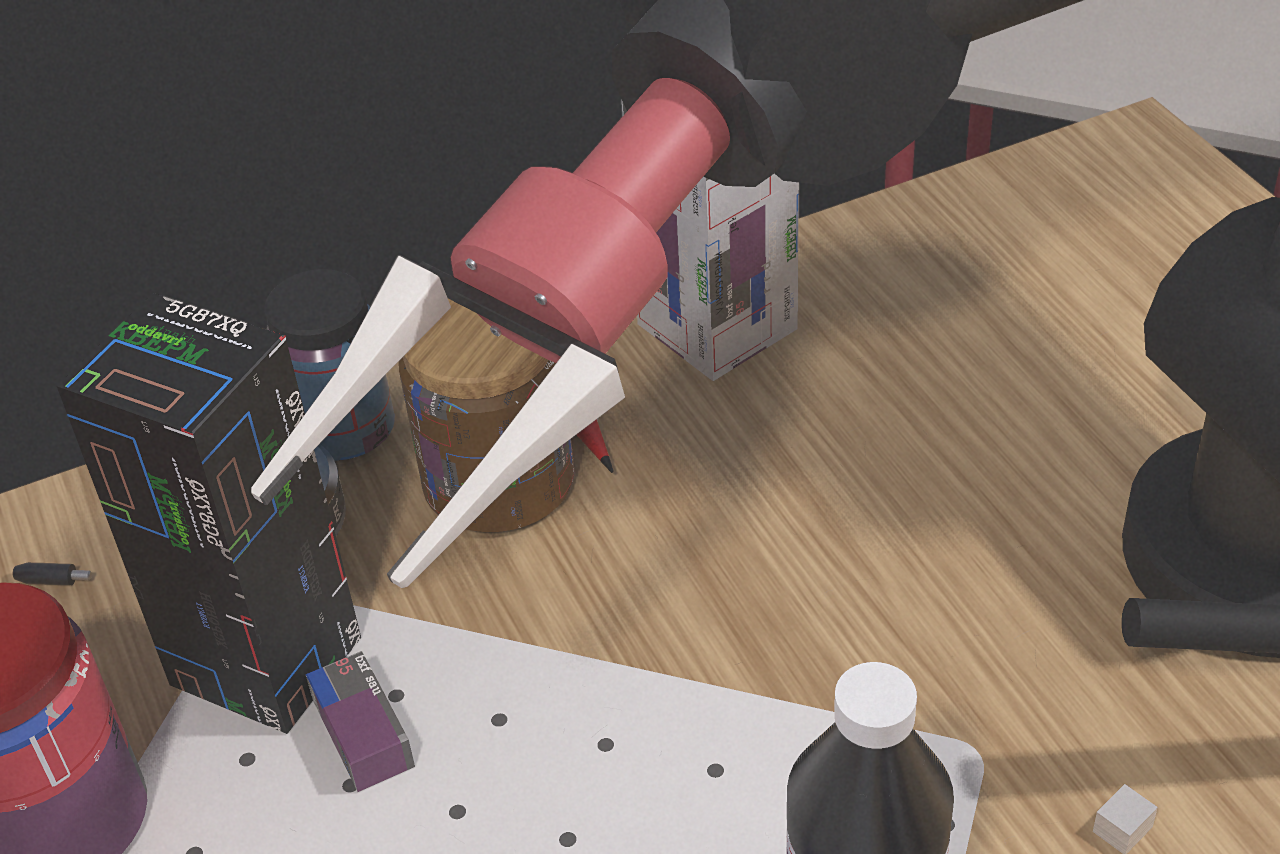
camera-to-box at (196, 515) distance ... 0.834 metres
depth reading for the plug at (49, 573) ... 1.014 metres
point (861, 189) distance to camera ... 2.411 metres
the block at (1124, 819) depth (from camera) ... 0.859 metres
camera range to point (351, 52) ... 2.712 metres
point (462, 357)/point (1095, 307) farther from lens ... Point (1095, 307)
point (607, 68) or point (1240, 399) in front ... Point (1240, 399)
